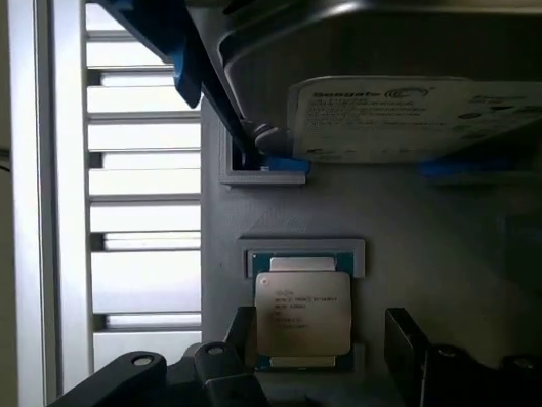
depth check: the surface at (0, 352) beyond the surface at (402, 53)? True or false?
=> True.
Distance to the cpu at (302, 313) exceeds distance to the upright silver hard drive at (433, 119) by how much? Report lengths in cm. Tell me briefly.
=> Roughly 7.7 cm.
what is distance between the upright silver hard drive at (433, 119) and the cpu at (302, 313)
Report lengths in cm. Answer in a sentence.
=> I'd say 10.6 cm.
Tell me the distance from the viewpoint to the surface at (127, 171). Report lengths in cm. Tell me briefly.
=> About 19.6 cm.
